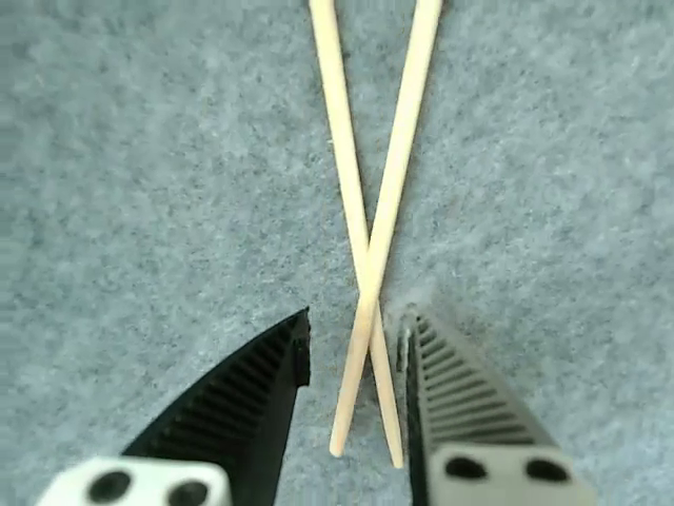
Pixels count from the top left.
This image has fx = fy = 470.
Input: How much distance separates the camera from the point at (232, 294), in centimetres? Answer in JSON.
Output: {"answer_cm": 14.5}
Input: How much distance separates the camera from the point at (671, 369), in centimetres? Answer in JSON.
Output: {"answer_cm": 17.4}
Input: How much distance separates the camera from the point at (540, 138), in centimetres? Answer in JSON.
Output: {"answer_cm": 12.9}
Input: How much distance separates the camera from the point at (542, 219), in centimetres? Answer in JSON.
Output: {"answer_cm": 14.1}
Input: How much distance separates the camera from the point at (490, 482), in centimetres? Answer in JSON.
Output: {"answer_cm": 7.1}
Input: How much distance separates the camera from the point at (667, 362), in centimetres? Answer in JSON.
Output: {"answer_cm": 17.2}
